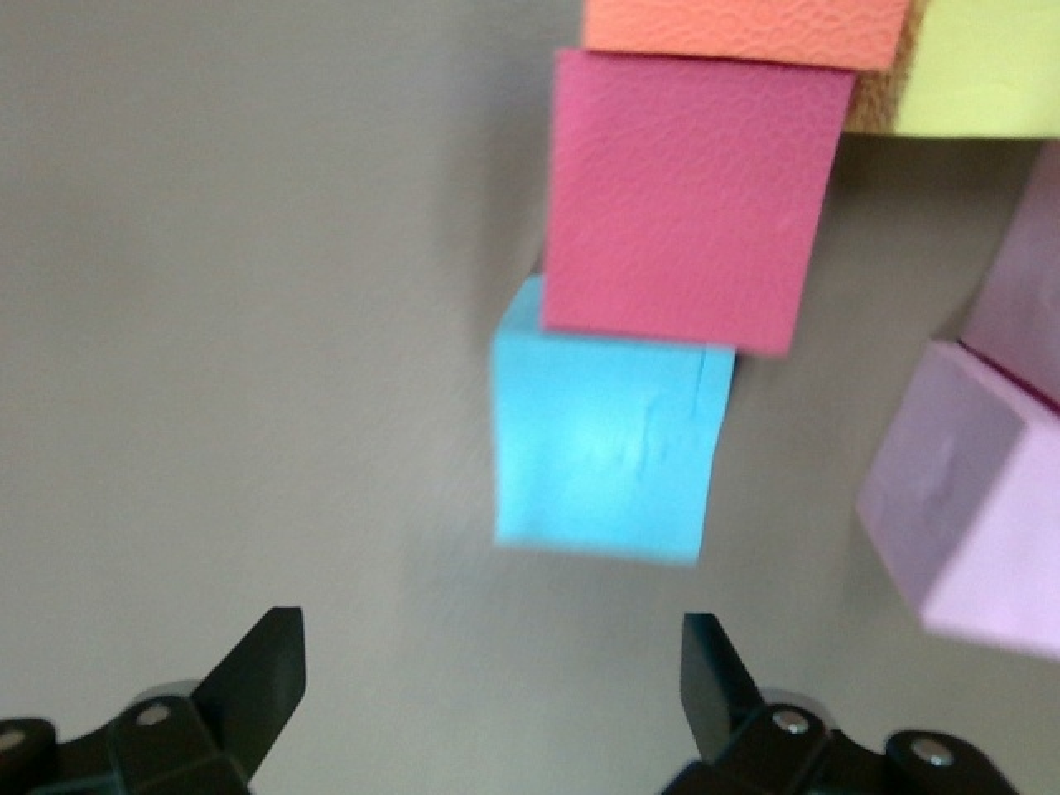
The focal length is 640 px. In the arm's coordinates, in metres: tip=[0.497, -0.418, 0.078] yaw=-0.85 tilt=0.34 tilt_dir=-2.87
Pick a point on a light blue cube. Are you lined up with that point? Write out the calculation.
Light blue cube: at (605, 438)
Going straight down, the gripper lands at: (540, 484)
Error right in the image ≈ 0.026 m
Error up in the image ≈ 0.049 m
Image right, in the arm's axes = (cos(yaw), sin(yaw)) = (cos(-0.85), sin(-0.85)) = (0.660, -0.751)
Image up, in the arm's axes = (-sin(yaw), cos(yaw)) = (0.751, 0.660)
Move = error right × image right + error up × image up = 0.026 × (0.660, -0.751) + 0.049 × (0.751, 0.660) = (0.054, 0.013) m
New position = tip + move = (0.497, -0.418) + (0.054, 0.013) = (0.551, -0.405) m
Length of the move = √(0.054² + 0.013²) = 0.056 m
Lined up (within 0.02 m)? 0.056 ≥ 0.02, so no
